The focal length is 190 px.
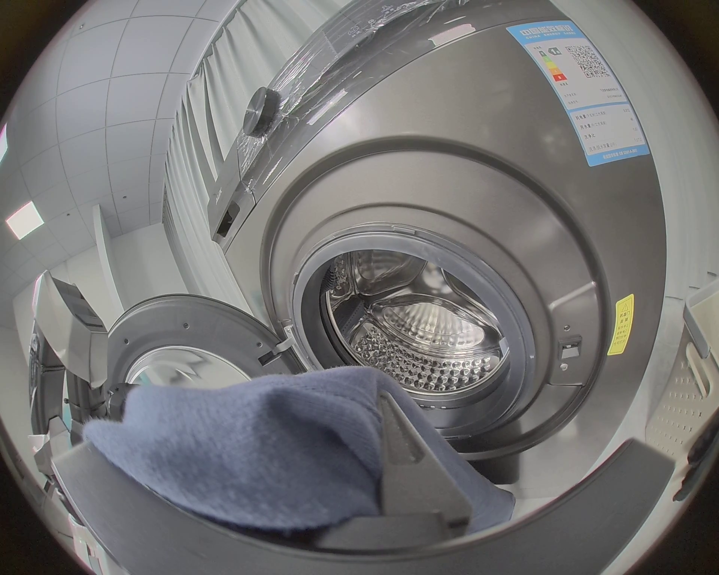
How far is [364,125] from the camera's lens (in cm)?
12.7

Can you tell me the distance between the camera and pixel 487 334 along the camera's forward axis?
443mm

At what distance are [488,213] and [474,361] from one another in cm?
44.9

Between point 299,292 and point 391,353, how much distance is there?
0.31 meters

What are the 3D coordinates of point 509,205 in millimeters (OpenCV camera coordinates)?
(102, -55, 107)

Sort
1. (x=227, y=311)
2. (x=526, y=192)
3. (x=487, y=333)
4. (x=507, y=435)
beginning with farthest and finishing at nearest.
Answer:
(x=487, y=333), (x=227, y=311), (x=507, y=435), (x=526, y=192)

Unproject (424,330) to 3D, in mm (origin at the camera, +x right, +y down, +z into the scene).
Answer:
(176, 121, 512)

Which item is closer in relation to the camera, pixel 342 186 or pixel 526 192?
pixel 526 192

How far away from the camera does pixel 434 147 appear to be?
0.11m

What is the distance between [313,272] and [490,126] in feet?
0.72

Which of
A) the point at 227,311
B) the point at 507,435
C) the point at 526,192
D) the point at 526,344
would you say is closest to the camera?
the point at 526,192

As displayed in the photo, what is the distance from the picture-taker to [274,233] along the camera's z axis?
24.9 centimetres

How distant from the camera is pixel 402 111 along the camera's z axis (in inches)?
4.30

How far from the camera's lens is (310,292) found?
0.28 meters

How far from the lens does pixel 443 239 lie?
5.61 inches

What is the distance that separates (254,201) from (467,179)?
0.25m

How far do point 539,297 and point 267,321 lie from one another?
40.8 cm

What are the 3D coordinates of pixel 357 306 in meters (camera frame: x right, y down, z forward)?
(-0.010, 0.058, 0.570)

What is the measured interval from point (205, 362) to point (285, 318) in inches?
6.47

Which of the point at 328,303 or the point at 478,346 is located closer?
the point at 328,303

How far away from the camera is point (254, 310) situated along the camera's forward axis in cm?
37.9

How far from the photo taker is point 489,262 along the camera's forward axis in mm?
131
